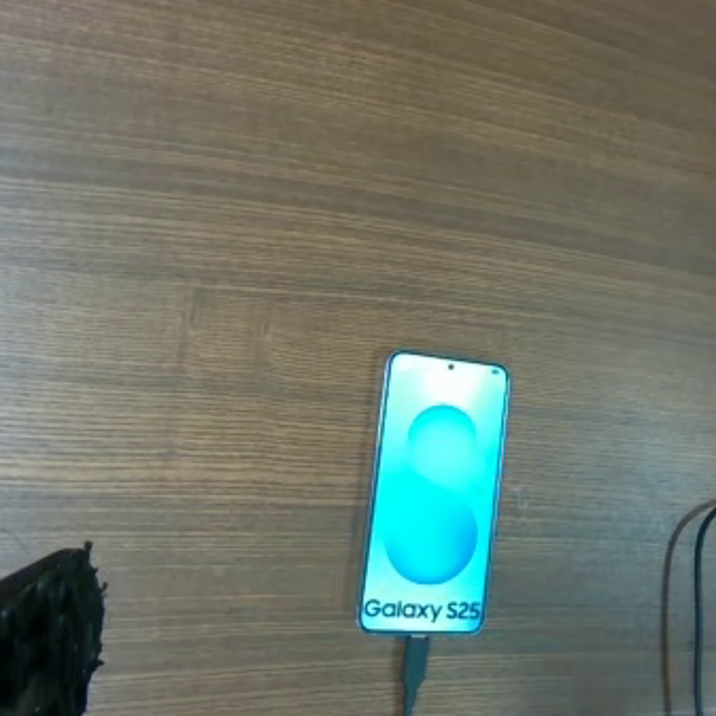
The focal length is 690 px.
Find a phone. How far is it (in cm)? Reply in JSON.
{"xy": [445, 396], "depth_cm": 37.2}
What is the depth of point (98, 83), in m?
0.334
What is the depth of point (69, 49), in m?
0.330
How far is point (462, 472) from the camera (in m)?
0.372
